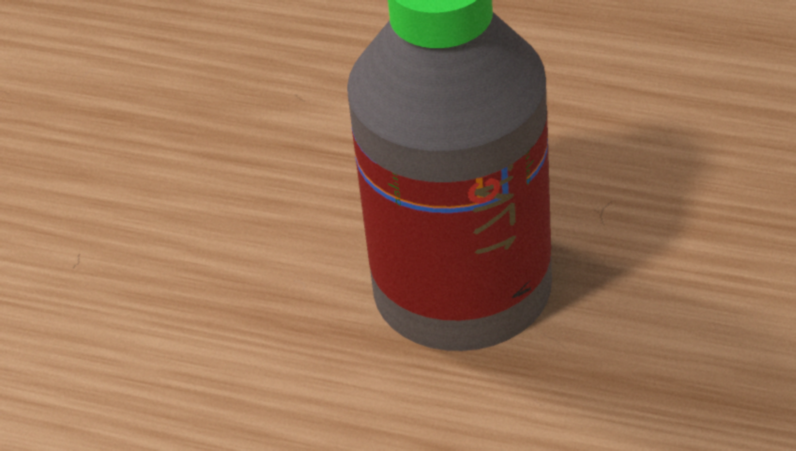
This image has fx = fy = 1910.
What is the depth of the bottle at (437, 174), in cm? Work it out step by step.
Physical size ≈ 5.8 cm
Opposite edges: (358, 177), (549, 172)
Size in pixels = √((549 − 358)² + (177 − 172)²) = 191 px
Depth = focal length × physical size ÷ size in pixels = 1910 × 5.8 ÷ 191 = 58.0 cm
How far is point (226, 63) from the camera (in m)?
0.723
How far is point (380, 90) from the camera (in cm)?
55.6
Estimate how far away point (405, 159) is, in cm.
55.7
